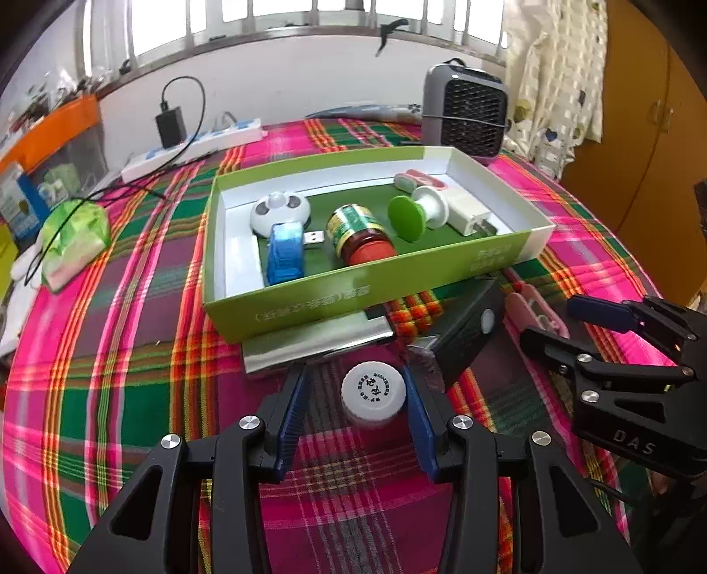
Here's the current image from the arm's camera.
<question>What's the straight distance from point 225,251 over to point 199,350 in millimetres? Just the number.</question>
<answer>79</answer>
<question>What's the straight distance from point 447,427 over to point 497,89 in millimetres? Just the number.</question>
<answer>355</answer>
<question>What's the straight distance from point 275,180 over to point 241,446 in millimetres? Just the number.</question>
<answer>212</answer>
